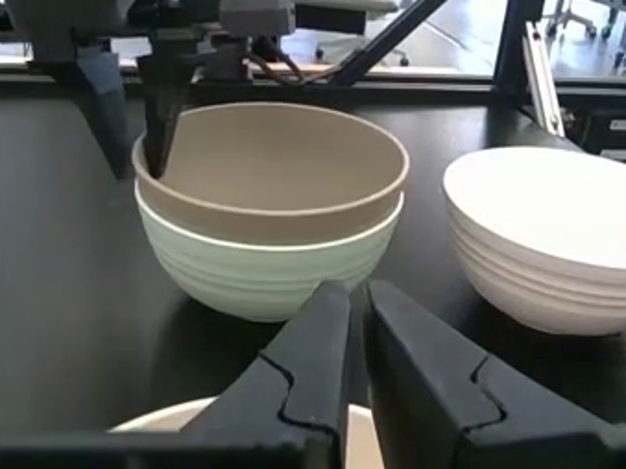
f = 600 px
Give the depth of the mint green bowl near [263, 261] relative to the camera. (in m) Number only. 0.289
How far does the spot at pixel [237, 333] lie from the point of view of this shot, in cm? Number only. 34.7
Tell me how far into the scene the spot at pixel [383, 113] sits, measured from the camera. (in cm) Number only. 70.0
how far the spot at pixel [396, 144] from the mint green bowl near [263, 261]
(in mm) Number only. 113
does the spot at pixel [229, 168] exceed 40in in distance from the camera no
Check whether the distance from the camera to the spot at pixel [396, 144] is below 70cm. yes
